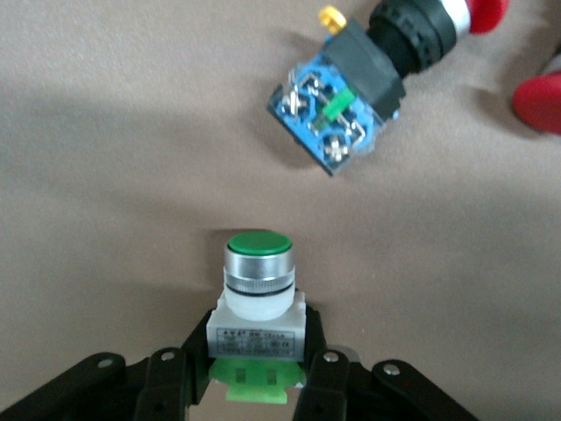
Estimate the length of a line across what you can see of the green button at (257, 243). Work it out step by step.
Physical size ≈ 2.4 cm
Edges: (228, 243), (291, 243)
Size in pixels = 291 − 228 = 63 px
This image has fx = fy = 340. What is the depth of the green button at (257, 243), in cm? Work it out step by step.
Depth = focal length × physical size ÷ size in pixels = 340 × 2.4 ÷ 63 = 13.0 cm
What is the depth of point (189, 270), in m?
0.150
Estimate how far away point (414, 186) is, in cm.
14.6
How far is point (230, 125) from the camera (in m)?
0.137
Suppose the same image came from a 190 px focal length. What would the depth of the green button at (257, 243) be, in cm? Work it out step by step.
Depth = focal length × physical size ÷ size in pixels = 190 × 2.4 ÷ 63 = 7.2 cm
